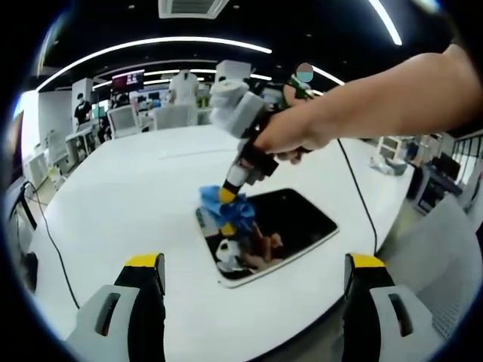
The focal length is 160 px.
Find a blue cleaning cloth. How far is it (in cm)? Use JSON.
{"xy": [238, 211], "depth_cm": 27.2}
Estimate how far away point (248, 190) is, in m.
0.366
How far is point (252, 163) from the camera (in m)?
0.203
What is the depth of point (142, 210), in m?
0.262
